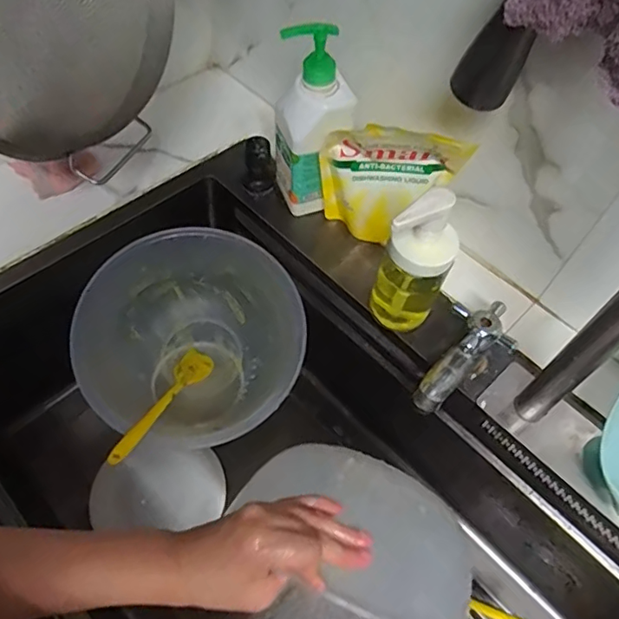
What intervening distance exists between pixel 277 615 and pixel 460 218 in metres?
0.47

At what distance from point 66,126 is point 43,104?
0.123ft

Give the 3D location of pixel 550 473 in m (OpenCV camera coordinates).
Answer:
(0.229, 0.156, 0.506)

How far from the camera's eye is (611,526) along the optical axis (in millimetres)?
480

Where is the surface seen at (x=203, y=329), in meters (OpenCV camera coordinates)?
(-0.137, 0.025, 0.689)

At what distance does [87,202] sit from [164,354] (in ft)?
0.67

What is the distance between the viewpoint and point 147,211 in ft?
2.03

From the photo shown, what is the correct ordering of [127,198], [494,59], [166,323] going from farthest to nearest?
[166,323]
[127,198]
[494,59]

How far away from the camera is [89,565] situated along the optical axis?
0.34m

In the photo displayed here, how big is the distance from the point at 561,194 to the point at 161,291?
1.516 ft

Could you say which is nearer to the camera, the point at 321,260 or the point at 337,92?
the point at 337,92

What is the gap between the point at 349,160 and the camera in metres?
0.52

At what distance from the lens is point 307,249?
2.057 ft

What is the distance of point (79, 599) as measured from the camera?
33.6cm

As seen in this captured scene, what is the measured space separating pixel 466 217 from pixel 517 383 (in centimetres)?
17.3

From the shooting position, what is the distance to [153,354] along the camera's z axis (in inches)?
26.66

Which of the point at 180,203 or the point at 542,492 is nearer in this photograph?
the point at 542,492

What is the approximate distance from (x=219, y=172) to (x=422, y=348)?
32.6 cm

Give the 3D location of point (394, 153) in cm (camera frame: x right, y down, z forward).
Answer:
(8.2, -15.0, 51.3)

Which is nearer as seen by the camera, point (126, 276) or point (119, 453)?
point (119, 453)

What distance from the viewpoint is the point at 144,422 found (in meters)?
0.54

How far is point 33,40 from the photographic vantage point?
384 mm

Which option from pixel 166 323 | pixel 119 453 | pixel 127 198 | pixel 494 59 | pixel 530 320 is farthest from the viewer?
pixel 166 323
